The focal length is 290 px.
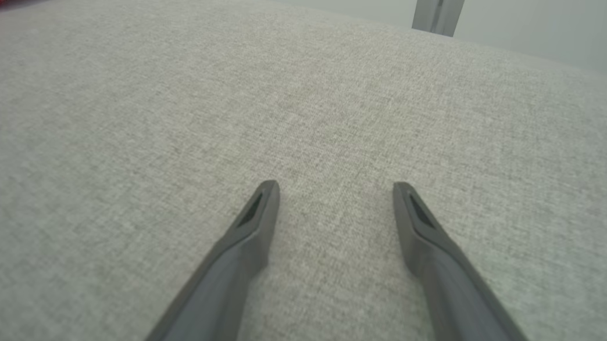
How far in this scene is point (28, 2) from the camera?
0.298m

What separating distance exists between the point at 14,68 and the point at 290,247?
22.6 centimetres

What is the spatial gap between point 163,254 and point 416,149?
10.3 cm

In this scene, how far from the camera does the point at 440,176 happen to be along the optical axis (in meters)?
0.110

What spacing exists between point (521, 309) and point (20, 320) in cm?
14.5

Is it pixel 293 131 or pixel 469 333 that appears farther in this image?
pixel 293 131

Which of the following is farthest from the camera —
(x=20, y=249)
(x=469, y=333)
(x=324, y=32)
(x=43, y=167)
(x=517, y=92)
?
(x=324, y=32)

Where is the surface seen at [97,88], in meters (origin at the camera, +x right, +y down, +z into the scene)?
(-0.114, -0.046, 0.164)

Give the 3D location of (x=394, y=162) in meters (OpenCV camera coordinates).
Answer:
(0.038, -0.003, 0.116)

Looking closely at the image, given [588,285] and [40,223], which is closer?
[588,285]

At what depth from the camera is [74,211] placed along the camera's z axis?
0.109 metres

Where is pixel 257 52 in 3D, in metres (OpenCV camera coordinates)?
(-0.030, -0.077, 0.187)

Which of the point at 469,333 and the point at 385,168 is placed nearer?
the point at 469,333

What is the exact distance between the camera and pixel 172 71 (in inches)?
6.84

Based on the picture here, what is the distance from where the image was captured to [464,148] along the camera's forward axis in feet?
0.394

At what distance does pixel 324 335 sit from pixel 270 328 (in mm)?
15

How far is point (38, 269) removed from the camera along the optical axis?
9.5 cm

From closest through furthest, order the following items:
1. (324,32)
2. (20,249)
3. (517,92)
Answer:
(20,249) → (517,92) → (324,32)

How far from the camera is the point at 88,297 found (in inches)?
3.47

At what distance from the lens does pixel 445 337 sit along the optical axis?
62 mm

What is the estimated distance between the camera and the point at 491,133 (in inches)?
4.97

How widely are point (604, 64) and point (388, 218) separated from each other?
55.3cm

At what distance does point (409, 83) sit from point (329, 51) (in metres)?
0.060
